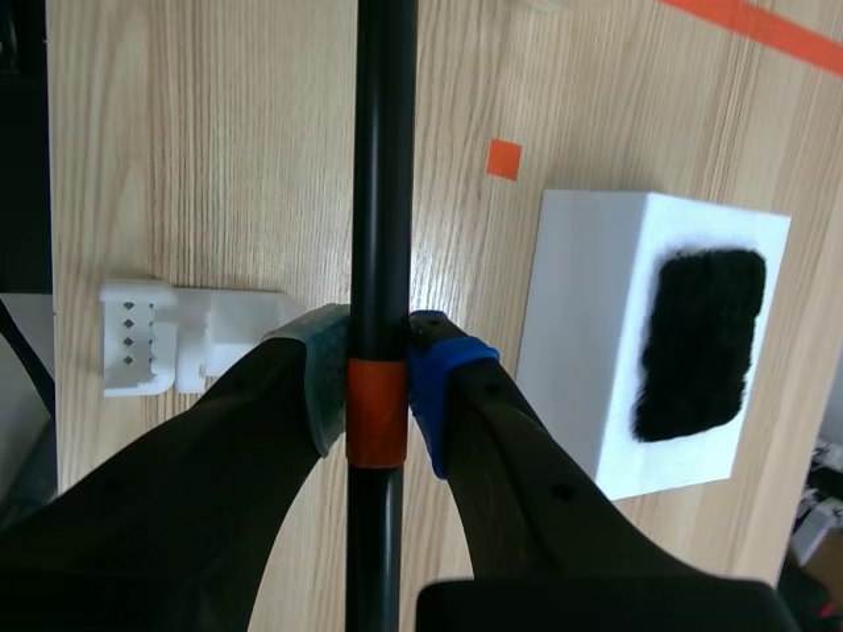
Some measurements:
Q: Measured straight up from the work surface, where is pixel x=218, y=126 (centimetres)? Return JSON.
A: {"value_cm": 0.0}
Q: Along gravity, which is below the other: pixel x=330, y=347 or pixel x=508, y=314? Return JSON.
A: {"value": "pixel x=508, y=314"}
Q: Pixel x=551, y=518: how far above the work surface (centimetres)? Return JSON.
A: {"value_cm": 20.9}
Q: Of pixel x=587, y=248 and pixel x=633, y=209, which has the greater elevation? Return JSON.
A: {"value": "pixel x=633, y=209"}
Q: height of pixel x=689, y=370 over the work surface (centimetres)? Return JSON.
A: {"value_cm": 8.4}
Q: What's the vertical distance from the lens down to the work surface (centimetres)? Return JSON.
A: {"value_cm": 25.2}
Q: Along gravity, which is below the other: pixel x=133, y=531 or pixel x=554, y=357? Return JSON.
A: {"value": "pixel x=554, y=357"}
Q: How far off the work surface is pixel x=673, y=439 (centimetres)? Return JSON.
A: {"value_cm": 7.8}
